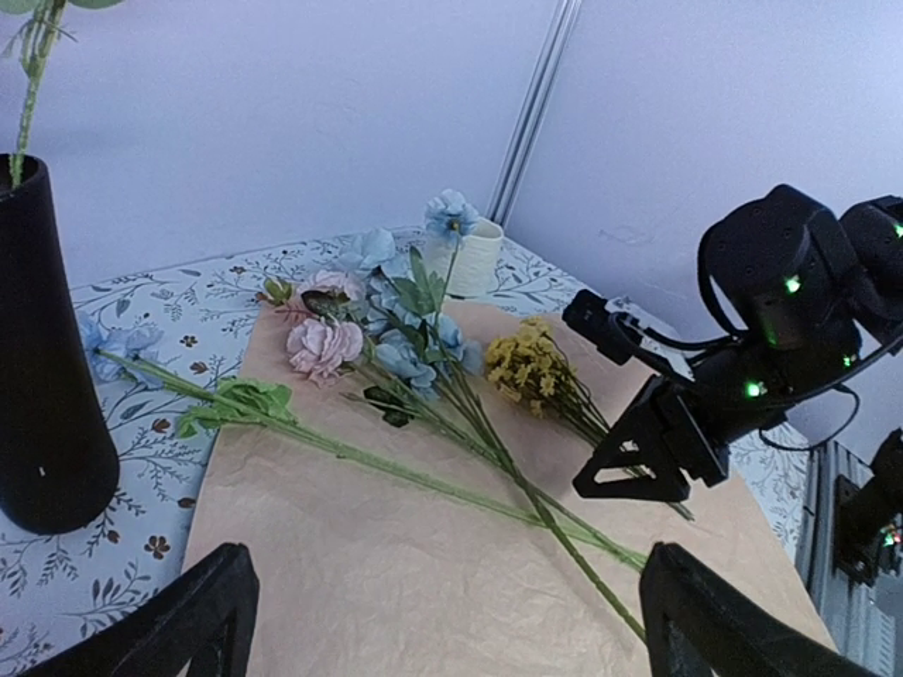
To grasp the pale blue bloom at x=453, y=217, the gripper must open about 0.05 m.
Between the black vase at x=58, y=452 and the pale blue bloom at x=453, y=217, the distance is 0.42 m.
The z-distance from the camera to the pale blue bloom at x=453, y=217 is 0.50 m.
